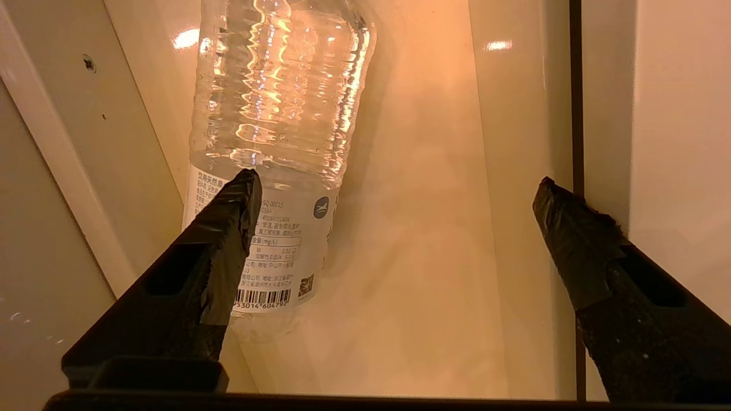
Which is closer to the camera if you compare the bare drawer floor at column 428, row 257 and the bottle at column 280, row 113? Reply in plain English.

The bottle is closer to the camera.

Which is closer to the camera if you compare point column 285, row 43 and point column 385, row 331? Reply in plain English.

Point column 285, row 43 is closer to the camera.

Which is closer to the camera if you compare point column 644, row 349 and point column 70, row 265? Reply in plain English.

Point column 644, row 349 is closer to the camera.

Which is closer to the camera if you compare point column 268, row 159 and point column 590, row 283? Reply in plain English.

Point column 590, row 283 is closer to the camera.

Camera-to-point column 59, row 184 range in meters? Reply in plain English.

Somewhere near 0.136 m.

